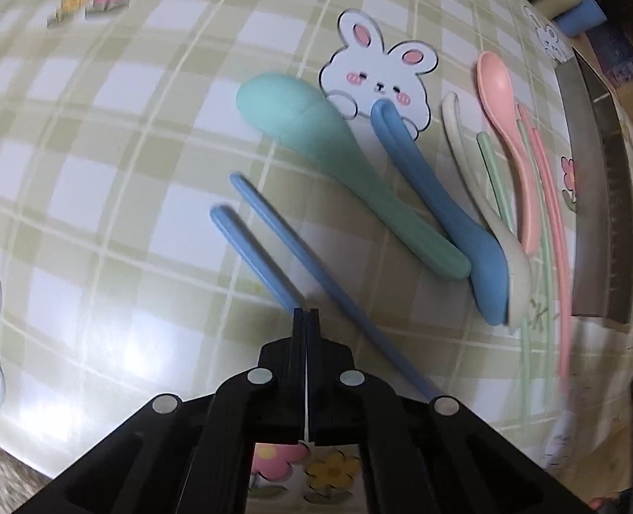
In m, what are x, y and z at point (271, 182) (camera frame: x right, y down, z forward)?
(-0.021, -0.035, 0.139)

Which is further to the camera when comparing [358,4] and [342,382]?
[358,4]

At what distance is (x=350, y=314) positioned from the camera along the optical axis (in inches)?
5.65

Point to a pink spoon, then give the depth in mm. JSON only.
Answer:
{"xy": [510, 132], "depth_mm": 165}

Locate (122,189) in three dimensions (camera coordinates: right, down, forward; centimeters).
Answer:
(-9.2, -3.1, 12.2)

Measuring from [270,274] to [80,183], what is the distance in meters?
0.108

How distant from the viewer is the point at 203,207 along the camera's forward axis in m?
0.131

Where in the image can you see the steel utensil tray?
(604, 187)

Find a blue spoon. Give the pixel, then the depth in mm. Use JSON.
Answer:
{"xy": [450, 206], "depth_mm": 151}

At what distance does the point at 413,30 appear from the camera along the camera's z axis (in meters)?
0.167

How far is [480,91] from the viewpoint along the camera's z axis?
0.543ft

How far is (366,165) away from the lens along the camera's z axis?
14.1 centimetres

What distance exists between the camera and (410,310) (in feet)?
0.496

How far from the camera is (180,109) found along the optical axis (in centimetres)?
13.0

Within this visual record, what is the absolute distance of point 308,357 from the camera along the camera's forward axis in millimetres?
91

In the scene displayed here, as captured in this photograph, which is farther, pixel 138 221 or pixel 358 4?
pixel 358 4

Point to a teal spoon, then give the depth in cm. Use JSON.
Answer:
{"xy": [331, 157], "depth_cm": 13.7}

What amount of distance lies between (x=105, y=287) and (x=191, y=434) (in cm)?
9.2

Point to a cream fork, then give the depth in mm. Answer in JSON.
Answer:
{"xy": [479, 198], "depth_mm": 155}

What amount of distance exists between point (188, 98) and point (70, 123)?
7.2 cm

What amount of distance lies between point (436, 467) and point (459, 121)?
0.565ft

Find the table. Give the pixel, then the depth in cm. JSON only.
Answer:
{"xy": [59, 157], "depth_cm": 11.3}
